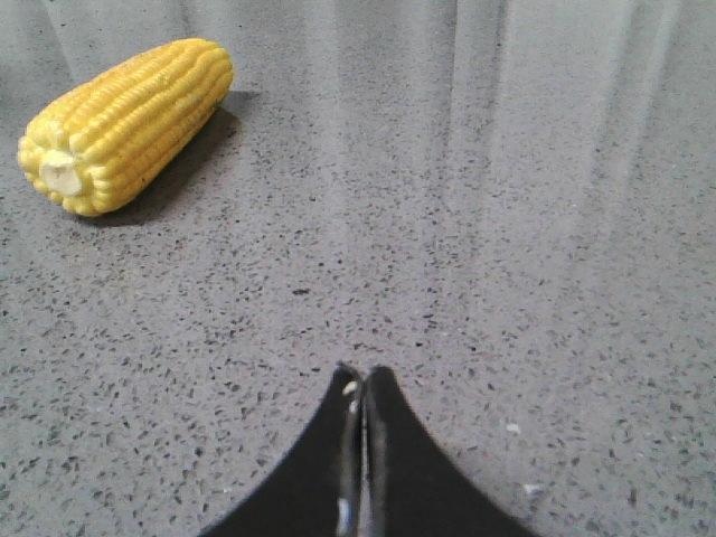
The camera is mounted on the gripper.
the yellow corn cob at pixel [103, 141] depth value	22.2 cm
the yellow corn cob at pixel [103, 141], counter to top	4.8 cm
